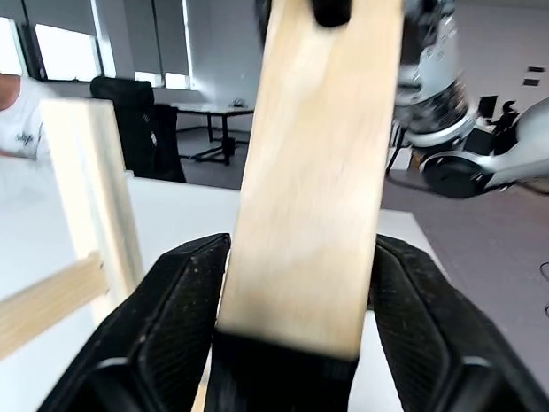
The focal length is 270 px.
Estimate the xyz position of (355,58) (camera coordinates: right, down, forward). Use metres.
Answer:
(0.024, -0.044, 0.083)

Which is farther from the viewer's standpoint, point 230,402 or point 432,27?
point 432,27

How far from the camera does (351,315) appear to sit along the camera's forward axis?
7.1cm

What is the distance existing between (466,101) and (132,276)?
324 mm

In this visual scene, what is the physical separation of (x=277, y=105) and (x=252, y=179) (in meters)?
0.02

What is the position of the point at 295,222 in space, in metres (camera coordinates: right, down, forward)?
(0.006, 0.005, 0.079)

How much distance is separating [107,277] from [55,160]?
2.88 inches

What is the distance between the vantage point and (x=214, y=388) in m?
0.07

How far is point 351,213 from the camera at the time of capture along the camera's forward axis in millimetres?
77

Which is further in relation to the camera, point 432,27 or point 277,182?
point 432,27

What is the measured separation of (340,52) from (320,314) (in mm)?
77

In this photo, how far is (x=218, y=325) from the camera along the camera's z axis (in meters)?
0.08

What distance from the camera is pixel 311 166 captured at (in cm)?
8.2

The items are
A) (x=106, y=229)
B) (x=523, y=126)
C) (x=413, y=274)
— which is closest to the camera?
(x=413, y=274)

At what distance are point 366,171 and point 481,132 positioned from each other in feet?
0.92

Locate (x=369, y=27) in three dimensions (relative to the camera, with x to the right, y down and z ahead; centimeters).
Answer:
(2.8, -5.3, 8.3)

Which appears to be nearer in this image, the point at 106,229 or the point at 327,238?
the point at 327,238

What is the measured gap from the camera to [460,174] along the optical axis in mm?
291

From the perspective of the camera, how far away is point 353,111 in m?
0.08

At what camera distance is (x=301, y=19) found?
0.09 m

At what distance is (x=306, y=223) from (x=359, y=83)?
4.5 centimetres

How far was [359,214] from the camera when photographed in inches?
3.03

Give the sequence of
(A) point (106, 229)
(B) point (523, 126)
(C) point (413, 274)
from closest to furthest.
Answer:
(C) point (413, 274)
(A) point (106, 229)
(B) point (523, 126)
